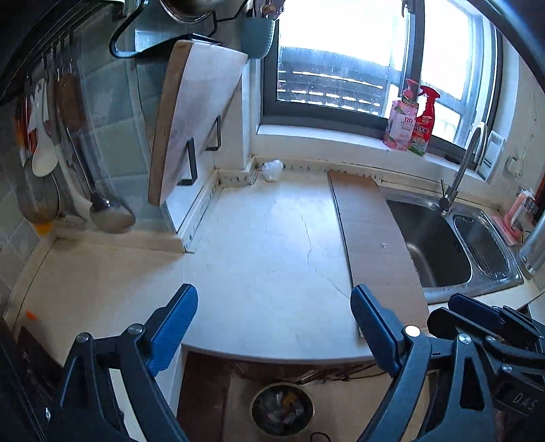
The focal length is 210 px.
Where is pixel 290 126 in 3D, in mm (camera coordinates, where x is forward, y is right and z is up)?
(647, 64, 348)

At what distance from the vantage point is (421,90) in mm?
458

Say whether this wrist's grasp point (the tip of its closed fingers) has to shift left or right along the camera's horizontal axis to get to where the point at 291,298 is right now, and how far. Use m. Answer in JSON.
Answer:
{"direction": "right", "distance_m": 0.034}

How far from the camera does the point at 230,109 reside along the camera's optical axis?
44.3cm

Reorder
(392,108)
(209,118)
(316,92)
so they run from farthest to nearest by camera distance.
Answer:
(316,92) > (392,108) > (209,118)

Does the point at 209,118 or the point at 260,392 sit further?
the point at 260,392

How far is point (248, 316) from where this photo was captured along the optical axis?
310mm

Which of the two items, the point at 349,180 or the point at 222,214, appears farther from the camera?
the point at 349,180

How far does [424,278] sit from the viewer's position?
576 millimetres

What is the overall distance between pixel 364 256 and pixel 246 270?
0.774 feet

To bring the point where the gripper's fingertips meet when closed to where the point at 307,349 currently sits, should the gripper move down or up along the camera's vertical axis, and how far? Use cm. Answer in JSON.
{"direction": "down", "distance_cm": 14.2}

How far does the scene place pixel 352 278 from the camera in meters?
0.357

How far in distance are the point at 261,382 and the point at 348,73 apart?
1.290 metres

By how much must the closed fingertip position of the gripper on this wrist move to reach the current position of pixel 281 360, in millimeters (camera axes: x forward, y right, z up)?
(136, 15, -158)

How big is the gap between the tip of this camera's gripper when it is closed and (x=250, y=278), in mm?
239

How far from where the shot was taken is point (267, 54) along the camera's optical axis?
1.700ft

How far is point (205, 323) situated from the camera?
29.6cm

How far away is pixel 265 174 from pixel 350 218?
0.260 meters

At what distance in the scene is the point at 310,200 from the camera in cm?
53.1

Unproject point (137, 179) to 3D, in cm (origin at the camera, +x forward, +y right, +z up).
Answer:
(29.1, -22.3, 8.5)

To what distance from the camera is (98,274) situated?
0.336m

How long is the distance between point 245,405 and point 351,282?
2.622 feet

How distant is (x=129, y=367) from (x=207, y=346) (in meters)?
0.257

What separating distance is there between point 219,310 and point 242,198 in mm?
299

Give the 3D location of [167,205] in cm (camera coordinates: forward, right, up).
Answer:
(33.4, -18.3, 4.3)

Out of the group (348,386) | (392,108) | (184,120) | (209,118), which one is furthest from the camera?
(348,386)

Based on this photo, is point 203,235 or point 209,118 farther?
point 203,235
